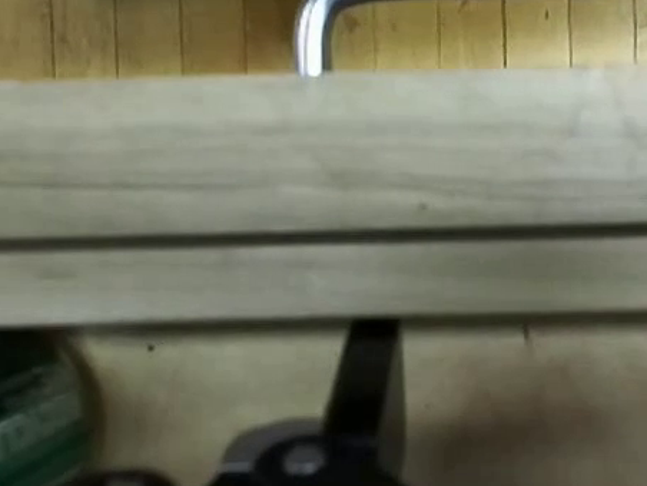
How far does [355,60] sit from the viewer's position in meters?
0.942

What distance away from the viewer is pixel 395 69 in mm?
935

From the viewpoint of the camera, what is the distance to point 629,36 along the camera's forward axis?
89.8 centimetres

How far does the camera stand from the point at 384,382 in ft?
0.435

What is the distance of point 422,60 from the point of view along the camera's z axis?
3.054ft
